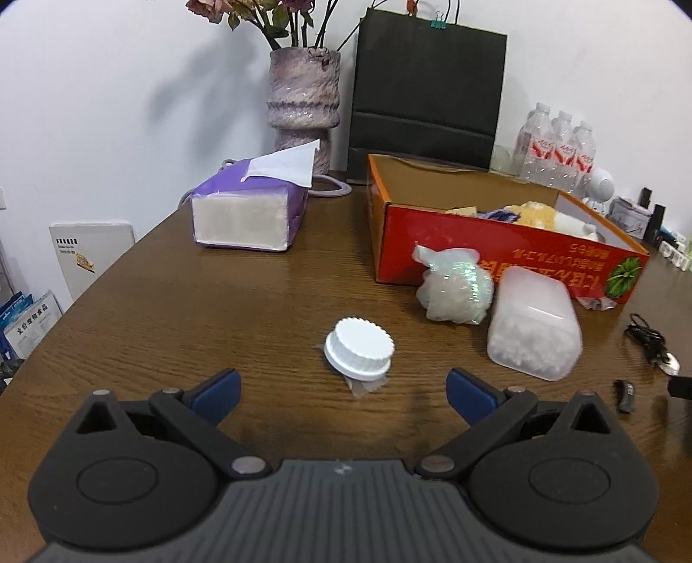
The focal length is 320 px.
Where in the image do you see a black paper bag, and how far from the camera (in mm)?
[428,91], 452 mm

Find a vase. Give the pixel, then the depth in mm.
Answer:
[303, 104], 463 mm

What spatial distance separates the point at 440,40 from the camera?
40.4 centimetres

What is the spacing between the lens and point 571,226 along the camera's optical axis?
0.321 m

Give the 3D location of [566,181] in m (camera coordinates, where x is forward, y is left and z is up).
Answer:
(0.563, -0.492, 0.243)

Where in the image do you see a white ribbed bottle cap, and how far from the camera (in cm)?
[360, 349], 17.7 cm

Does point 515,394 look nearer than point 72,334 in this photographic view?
Yes

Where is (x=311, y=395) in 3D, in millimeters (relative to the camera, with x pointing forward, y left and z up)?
(176, 19, -59)

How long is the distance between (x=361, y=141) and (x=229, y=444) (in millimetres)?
524

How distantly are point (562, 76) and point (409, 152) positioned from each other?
0.439m

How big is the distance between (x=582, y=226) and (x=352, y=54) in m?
0.498

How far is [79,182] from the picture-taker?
655 mm

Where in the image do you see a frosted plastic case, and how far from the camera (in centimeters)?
[534,323], 17.9 centimeters

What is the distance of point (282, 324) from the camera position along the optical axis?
0.737ft

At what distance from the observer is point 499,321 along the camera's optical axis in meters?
0.193

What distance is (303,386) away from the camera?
0.593ft

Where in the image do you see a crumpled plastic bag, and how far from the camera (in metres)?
(454,284), 0.205 metres

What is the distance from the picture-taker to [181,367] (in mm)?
181

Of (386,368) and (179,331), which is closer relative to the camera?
(386,368)

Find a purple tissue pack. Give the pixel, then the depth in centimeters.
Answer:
[247, 212], 28.5 centimeters

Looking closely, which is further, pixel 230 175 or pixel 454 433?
pixel 230 175

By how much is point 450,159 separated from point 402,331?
408mm

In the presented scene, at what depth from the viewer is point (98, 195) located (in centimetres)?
68.0
